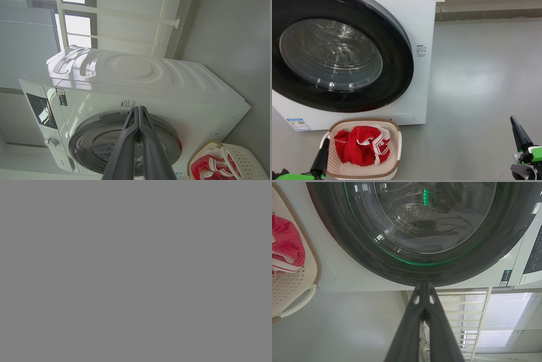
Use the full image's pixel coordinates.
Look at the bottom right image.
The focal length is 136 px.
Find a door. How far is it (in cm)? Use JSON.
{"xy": [357, 250], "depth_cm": 34.3}
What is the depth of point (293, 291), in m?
0.328
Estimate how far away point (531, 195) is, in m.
0.250
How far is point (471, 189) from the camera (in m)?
0.312
